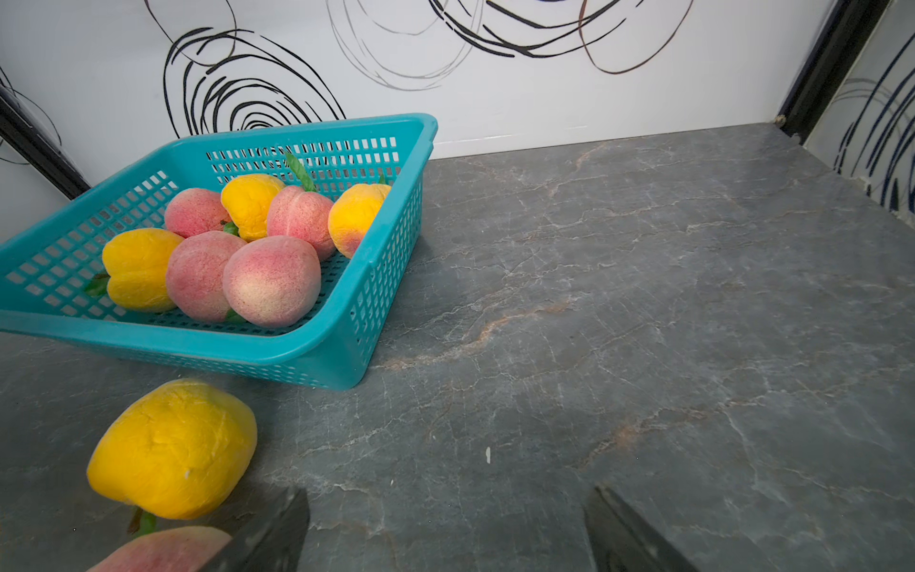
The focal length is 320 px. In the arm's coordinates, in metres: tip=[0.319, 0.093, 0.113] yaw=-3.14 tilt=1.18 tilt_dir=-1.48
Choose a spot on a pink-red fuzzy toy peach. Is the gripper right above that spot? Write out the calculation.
Pink-red fuzzy toy peach: at (271, 275)
Spot straight below the gripper: (495, 522)
Offset right in the picture ≈ -0.160 m
Offset up in the picture ≈ 0.145 m
Picture right, in the arm's axes = (cos(yaw), sin(yaw)) = (cos(-3.14), sin(-3.14)) = (-1.000, -0.002)
Picture up, in the arm's axes = (-sin(yaw), cos(yaw)) = (0.002, -1.000)
Move = offset right × picture right + offset up × picture up = -0.160 × (-1.000, -0.002) + 0.145 × (0.002, -1.000) = (0.160, -0.145) m
New position = tip + move = (0.319, 0.093) + (0.160, -0.145) = (0.479, -0.052) m
Distance to move = √(0.160² + (-0.145)²) = 0.216 m
Lined up (within 0.02 m)? 0.216 ≥ 0.02, so no
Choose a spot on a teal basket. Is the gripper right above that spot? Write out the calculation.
Teal basket: at (74, 322)
Spot straight below the gripper: (495, 522)
Offset right in the picture ≈ -0.230 m
Offset up in the picture ≈ 0.080 m
Picture right, in the arm's axes = (cos(yaw), sin(yaw)) = (cos(-3.14), sin(-3.14)) = (-1.000, -0.002)
Picture up, in the arm's axes = (-sin(yaw), cos(yaw)) = (0.002, -1.000)
Move = offset right × picture right + offset up × picture up = -0.230 × (-1.000, -0.002) + 0.080 × (0.002, -1.000) = (0.230, -0.080) m
New position = tip + move = (0.319, 0.093) + (0.230, -0.080) = (0.549, 0.013) m
Distance to move = √(0.230² + (-0.080)²) = 0.244 m
Lined up (within 0.02 m)? 0.244 ≥ 0.02, so no
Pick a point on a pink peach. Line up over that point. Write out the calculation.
Pink peach: at (300, 209)
Spot straight below the gripper: (495, 522)
Offset right in the picture ≈ -0.165 m
Offset up in the picture ≈ 0.228 m
Picture right, in the arm's axes = (cos(yaw), sin(yaw)) = (cos(-3.14), sin(-3.14)) = (-1.000, -0.002)
Picture up, in the arm's axes = (-sin(yaw), cos(yaw)) = (0.002, -1.000)
Move = offset right × picture right + offset up × picture up = -0.165 × (-1.000, -0.002) + 0.228 × (0.002, -1.000) = (0.165, -0.228) m
New position = tip + move = (0.319, 0.093) + (0.165, -0.228) = (0.484, -0.135) m
Distance to move = √(0.165² + (-0.228)²) = 0.281 m
Lined up already (within 0.02 m)? 0.281 ≥ 0.02, so no
